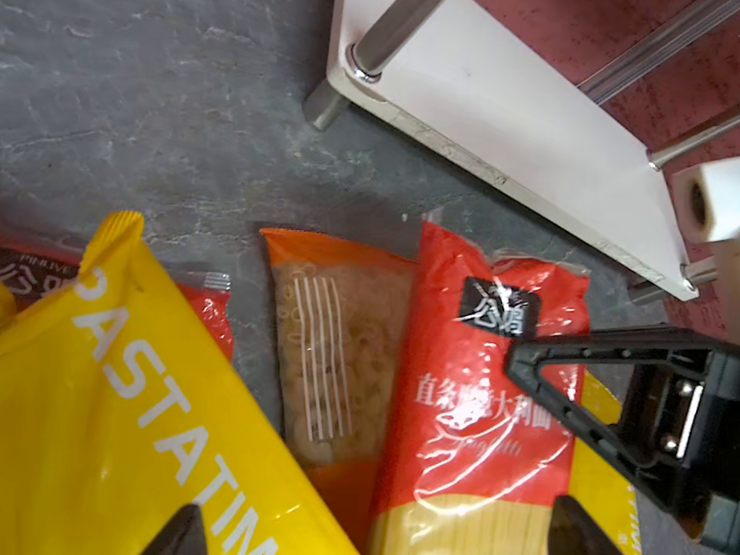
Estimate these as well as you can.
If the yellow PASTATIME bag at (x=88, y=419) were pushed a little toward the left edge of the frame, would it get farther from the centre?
yes
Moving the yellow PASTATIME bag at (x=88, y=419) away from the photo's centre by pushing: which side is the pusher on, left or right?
right
